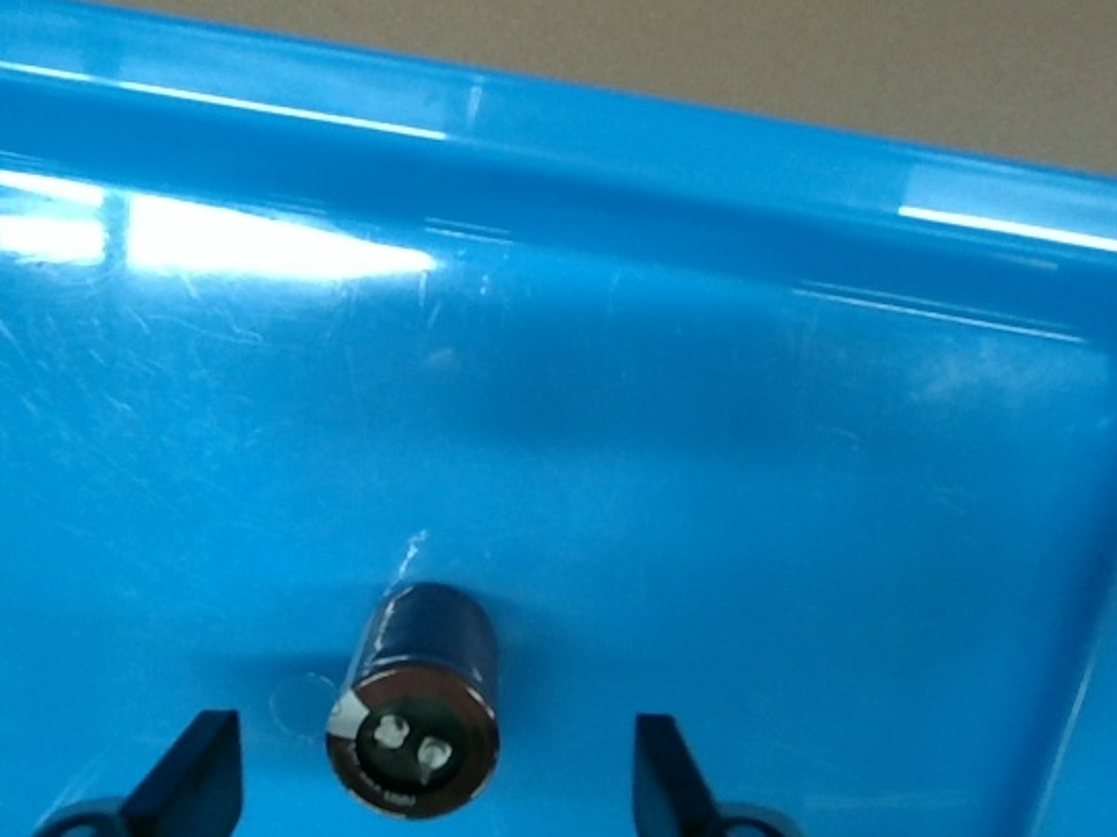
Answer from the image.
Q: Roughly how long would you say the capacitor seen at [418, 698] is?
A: 4.8 centimetres
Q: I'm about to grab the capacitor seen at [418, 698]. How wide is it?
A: 2.9 centimetres
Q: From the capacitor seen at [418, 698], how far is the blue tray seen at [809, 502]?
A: 9.4 centimetres
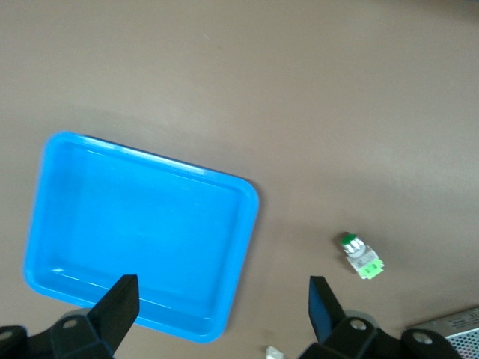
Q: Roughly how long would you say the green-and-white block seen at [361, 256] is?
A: 6.7 centimetres
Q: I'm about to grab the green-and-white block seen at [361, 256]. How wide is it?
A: 3.6 centimetres
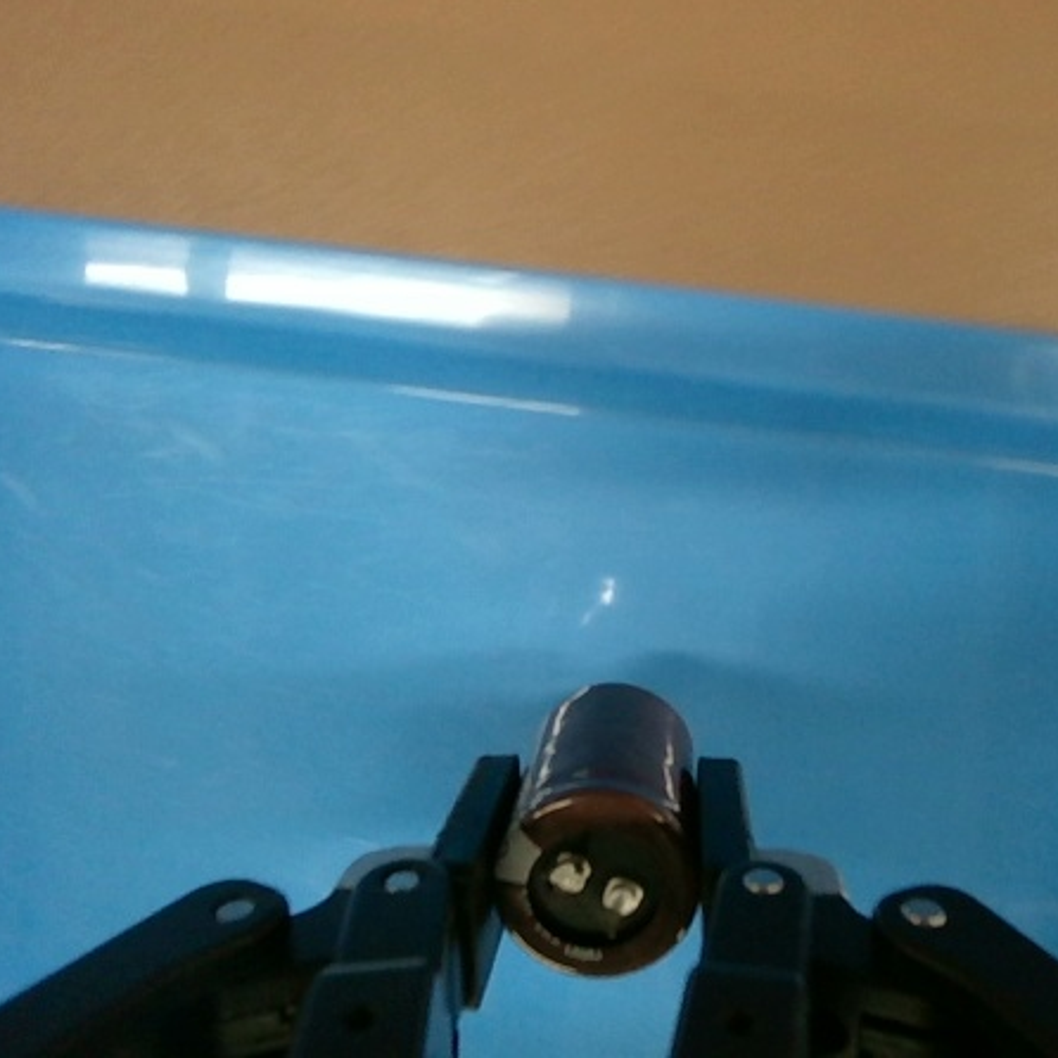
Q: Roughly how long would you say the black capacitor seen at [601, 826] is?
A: 4.9 centimetres
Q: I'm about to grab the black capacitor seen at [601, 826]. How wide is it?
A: 2.8 centimetres
